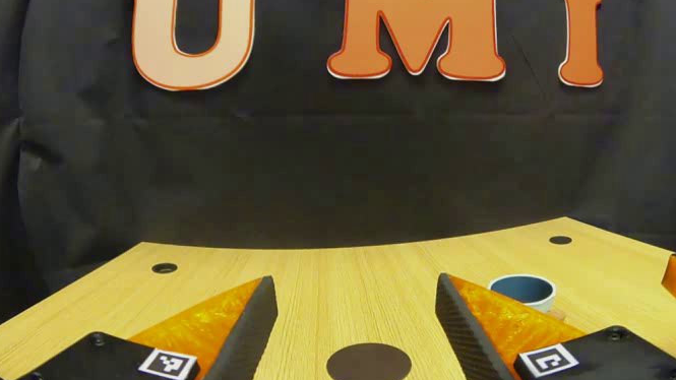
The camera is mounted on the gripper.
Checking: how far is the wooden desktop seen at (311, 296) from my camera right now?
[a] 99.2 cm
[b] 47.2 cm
b
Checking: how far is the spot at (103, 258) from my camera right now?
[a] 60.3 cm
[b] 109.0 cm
a
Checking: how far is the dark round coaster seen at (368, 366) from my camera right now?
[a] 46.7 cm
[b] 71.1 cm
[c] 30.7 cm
c
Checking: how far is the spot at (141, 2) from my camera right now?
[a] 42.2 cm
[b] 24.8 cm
a
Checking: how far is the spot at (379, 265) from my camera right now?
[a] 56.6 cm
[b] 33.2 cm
a
